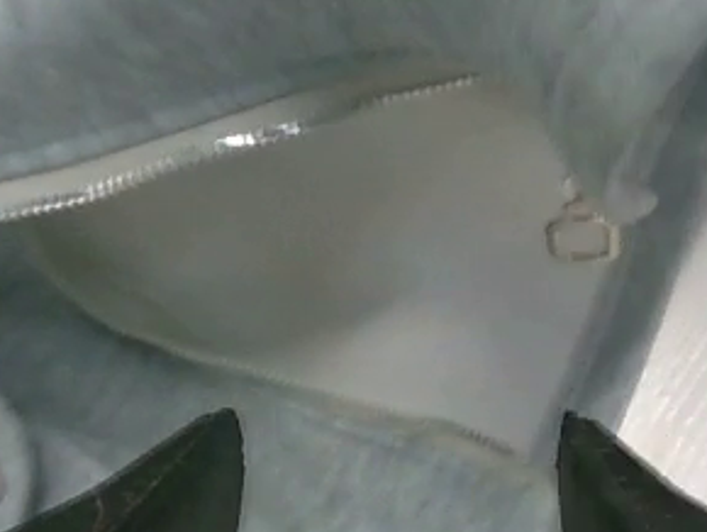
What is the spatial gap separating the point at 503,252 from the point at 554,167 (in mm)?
32

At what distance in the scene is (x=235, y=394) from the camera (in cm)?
29.7

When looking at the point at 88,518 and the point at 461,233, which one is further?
the point at 461,233

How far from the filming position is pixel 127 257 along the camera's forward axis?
305 millimetres

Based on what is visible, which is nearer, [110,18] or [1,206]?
[110,18]

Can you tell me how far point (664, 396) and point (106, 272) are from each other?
0.590 ft

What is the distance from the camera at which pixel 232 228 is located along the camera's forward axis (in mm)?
306

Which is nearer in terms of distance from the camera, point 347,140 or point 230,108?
point 230,108

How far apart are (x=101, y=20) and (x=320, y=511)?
0.157m

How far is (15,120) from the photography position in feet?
0.695

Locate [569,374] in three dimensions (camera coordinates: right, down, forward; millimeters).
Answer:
(67, 34, 291)

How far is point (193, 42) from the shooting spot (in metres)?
0.194

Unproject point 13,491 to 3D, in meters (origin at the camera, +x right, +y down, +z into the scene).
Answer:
(-0.096, 0.065, 0.278)

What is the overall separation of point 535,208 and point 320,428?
0.096m

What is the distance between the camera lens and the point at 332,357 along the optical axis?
0.986ft

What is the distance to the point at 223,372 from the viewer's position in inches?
11.79

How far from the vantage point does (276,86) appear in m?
0.201
